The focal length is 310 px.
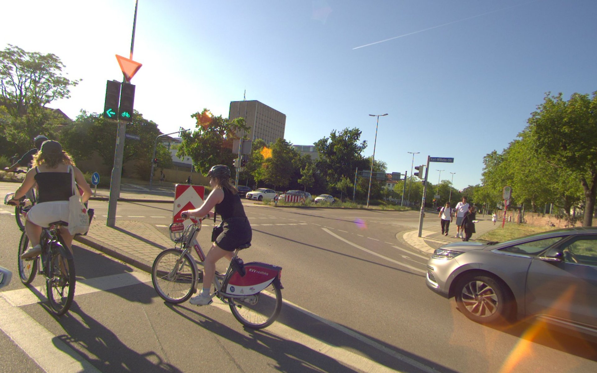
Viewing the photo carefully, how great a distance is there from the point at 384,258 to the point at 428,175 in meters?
6.44

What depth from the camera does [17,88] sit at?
45402 millimetres

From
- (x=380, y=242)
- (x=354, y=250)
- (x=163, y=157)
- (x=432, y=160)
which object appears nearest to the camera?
(x=354, y=250)

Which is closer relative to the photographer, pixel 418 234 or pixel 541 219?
pixel 418 234

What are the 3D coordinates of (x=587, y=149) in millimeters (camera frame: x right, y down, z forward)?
(17965, -2725, 19181)

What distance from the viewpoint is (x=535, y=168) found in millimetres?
45724

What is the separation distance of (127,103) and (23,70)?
52.3m

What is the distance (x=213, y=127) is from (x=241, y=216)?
45730mm

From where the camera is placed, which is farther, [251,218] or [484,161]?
[484,161]

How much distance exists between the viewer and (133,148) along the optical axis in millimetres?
31590

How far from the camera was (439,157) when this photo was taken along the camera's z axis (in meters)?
13.3

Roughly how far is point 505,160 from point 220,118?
52.5 meters

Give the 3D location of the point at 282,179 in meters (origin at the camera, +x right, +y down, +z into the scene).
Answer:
(-3.61, -3.17, 63.84)

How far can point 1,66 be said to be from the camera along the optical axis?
44.9 meters

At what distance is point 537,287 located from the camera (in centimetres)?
412

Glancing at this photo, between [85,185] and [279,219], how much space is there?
11.2 meters

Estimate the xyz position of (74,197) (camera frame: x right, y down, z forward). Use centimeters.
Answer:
(-233, 3, 317)

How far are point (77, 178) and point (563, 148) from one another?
27.3 metres

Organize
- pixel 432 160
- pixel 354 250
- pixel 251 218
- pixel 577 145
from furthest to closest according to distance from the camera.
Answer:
pixel 577 145 → pixel 432 160 → pixel 354 250 → pixel 251 218

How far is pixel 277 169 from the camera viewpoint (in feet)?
202

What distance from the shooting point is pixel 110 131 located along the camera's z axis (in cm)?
3106

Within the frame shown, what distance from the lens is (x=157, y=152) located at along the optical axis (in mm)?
34395

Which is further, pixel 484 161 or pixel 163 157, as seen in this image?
pixel 484 161
